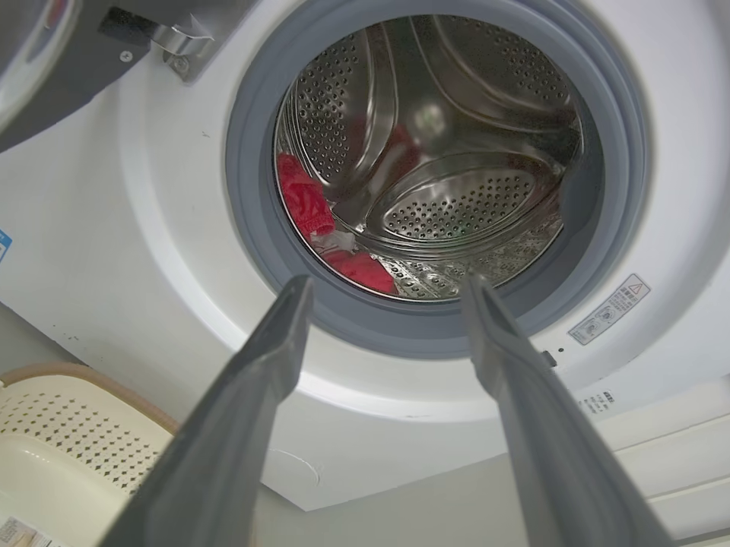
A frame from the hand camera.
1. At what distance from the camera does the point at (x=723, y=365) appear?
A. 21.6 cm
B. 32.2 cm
B.
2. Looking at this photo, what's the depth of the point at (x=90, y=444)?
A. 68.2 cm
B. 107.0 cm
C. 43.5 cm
C.
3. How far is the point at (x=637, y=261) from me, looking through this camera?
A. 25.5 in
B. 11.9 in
B.
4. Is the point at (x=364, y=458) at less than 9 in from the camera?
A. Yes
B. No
B.
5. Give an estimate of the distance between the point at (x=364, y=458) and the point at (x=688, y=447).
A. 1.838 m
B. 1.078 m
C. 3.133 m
A.
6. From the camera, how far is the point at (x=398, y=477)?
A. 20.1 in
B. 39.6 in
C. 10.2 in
A.
